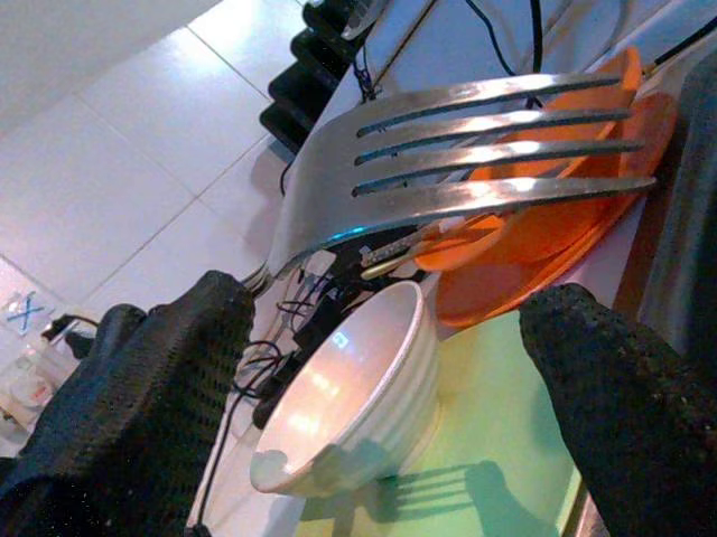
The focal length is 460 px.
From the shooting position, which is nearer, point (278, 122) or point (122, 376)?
point (122, 376)

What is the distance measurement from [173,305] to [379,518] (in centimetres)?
21.8

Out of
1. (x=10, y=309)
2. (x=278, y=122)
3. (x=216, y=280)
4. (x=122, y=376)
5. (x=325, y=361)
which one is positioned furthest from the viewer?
(x=278, y=122)

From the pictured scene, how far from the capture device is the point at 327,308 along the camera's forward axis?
1.852ft

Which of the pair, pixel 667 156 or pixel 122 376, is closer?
pixel 122 376

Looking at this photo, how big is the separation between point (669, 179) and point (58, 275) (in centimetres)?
78.3

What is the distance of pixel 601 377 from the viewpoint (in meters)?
0.073

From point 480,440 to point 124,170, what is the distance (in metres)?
0.764

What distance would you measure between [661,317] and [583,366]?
0.154 metres

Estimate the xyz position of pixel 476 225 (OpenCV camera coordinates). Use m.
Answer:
(0.092, -0.029, 0.350)

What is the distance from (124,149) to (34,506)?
857mm

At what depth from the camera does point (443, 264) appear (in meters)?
0.307

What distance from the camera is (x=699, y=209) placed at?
23.0 centimetres

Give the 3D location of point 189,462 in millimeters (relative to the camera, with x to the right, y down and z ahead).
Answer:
(-26, 31, 69)

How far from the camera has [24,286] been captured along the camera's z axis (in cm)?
67.1

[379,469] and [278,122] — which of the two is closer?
[379,469]

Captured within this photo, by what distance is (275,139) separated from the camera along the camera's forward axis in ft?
2.949

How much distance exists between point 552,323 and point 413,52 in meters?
0.489

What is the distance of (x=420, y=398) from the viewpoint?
0.774 feet

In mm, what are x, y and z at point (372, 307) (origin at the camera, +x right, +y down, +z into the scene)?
(10, 34, 334)

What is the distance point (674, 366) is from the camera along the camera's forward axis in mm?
66

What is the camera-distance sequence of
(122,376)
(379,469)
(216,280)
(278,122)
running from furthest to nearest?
(278,122), (379,469), (216,280), (122,376)

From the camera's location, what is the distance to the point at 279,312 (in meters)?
0.809
